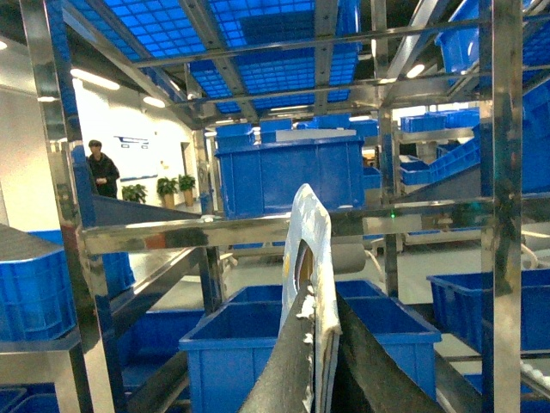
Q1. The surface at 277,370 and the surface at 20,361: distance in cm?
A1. 73.2

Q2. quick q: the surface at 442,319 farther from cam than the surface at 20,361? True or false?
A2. True.

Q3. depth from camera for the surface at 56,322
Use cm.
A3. 66.2

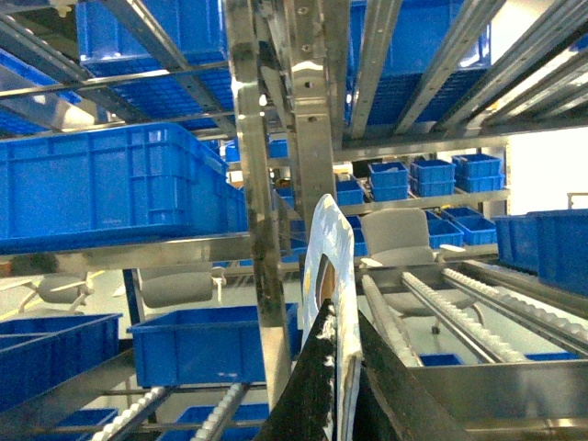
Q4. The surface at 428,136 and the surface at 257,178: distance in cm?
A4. 88.8

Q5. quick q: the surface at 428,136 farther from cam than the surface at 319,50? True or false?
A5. True.

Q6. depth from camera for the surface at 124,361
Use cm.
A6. 124.7

